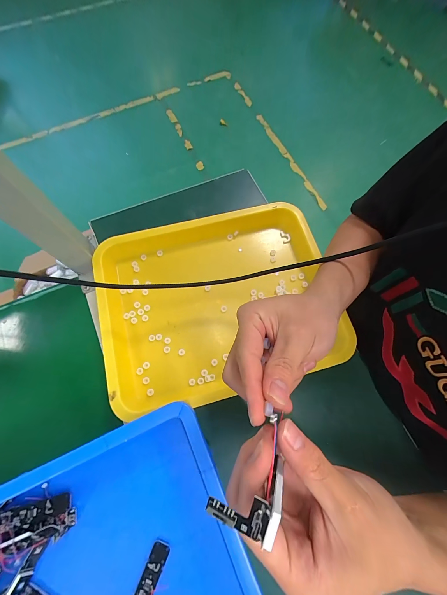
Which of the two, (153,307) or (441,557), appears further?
(153,307)

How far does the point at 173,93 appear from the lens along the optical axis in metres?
1.548

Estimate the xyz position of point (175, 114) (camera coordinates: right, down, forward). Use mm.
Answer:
(-320, -1227, 1621)

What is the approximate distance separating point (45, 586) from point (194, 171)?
1742 mm

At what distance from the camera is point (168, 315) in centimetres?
35.5

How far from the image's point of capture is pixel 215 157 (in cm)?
151.7

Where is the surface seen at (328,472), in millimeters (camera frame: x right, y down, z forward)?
(59, 100, 137)

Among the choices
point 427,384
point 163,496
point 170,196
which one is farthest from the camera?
point 170,196

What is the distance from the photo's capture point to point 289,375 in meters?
0.159

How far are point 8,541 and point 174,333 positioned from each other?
0.898 ft

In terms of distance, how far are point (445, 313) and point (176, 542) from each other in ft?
1.216

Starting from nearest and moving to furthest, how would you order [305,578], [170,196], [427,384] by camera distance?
[305,578], [427,384], [170,196]

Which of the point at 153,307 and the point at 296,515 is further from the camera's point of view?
the point at 153,307

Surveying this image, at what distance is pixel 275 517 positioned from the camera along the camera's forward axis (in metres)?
0.113

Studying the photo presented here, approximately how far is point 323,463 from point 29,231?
34.2cm

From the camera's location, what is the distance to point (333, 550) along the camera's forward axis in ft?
0.420

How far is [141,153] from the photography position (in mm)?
1516

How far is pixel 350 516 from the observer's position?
131 millimetres

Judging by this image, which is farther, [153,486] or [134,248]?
[134,248]

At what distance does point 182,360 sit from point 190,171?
1.550 m

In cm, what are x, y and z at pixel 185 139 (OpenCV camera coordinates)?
(-24.9, -103.1, 156.8)

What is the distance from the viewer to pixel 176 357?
0.340m

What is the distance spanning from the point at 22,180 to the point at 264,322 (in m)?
0.274
